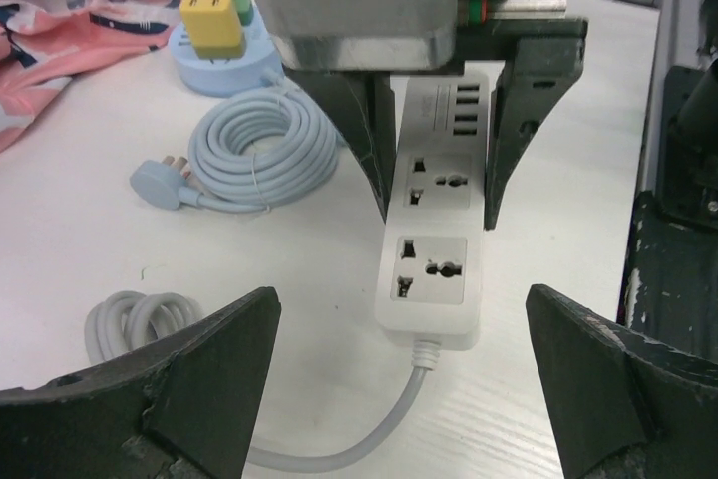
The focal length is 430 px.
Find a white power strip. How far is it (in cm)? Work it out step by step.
Location: (429, 271)
Opposite edges: (389, 207), (483, 213)
Size in the image = √((483 - 389)² + (213 - 207)²) = 94 px
True size ≈ 4.7 cm
Distance from the camera = focal length · true size / size in the image = 430 · 4.7 / 94 = 21.5 cm
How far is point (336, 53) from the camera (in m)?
0.094
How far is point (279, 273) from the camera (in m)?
0.294
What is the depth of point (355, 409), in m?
0.246
